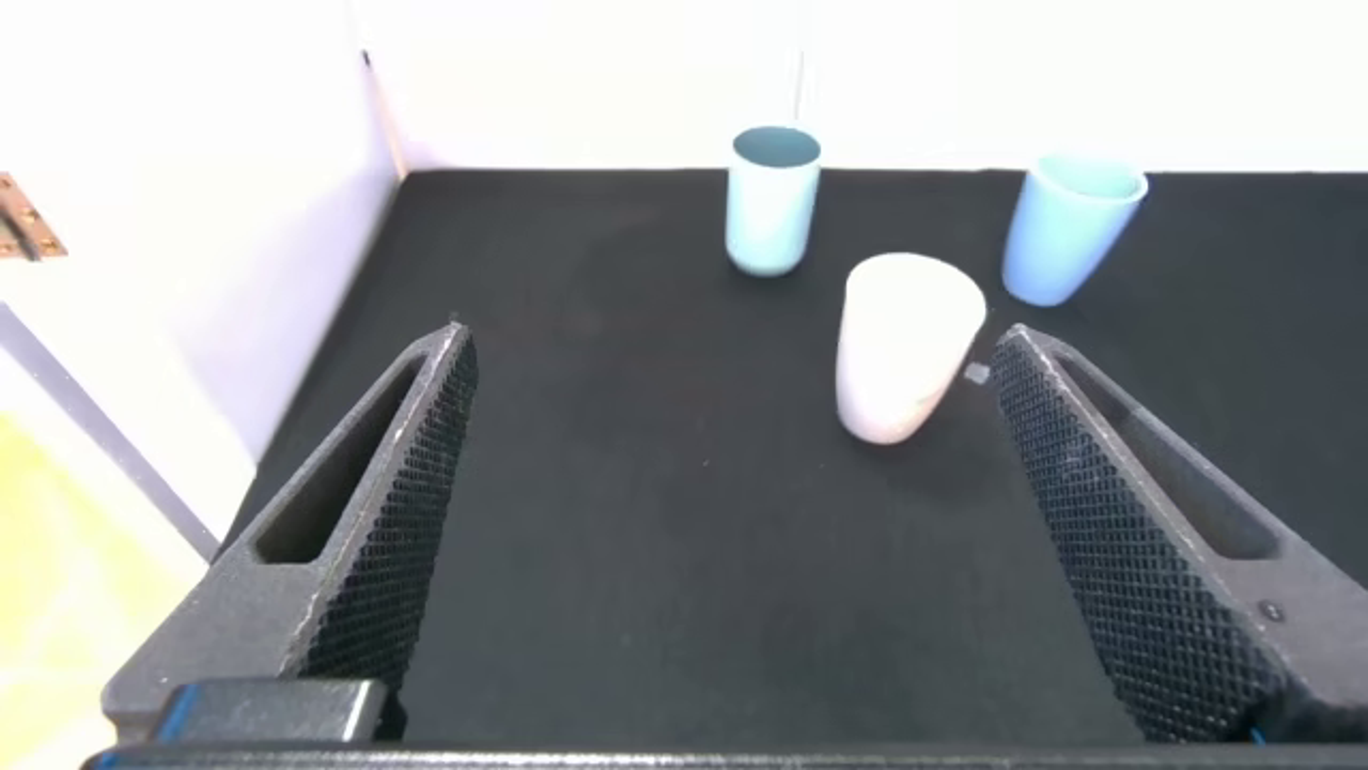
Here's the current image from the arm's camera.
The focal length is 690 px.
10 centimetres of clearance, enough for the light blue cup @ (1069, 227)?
yes
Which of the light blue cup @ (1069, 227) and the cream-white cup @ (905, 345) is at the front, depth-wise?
cream-white cup
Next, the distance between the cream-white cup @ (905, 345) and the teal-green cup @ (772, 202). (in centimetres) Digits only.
18.8
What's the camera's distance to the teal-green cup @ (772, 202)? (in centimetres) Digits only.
51.4
